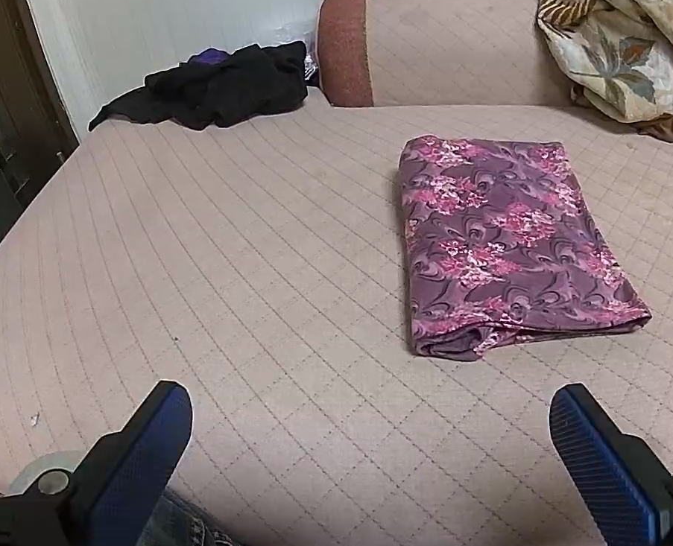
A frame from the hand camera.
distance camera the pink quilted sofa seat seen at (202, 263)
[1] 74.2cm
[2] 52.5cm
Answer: 2
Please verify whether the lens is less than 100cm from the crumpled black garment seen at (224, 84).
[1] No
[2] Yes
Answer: 2
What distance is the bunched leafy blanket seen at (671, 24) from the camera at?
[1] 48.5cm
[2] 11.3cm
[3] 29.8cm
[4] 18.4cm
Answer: 1
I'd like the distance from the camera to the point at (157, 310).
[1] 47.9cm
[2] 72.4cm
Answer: 1
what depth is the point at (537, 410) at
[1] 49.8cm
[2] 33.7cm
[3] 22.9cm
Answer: 2
